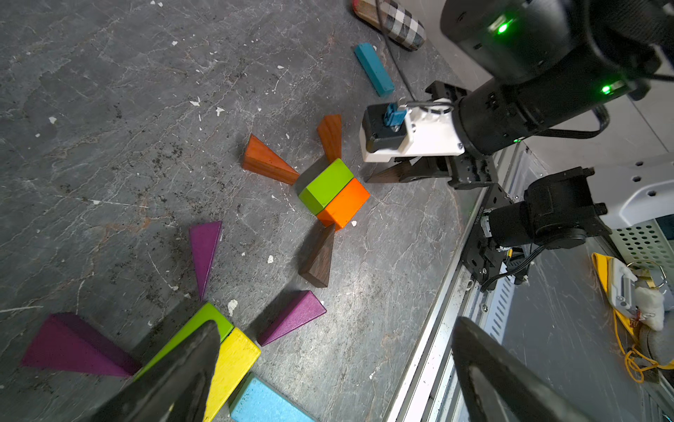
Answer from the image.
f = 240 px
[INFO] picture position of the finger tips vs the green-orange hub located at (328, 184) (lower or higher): lower
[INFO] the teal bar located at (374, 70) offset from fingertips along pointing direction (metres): 0.378
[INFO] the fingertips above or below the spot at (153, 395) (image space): above
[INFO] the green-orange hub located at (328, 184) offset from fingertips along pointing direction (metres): 0.186
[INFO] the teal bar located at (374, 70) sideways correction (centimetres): right 6.4
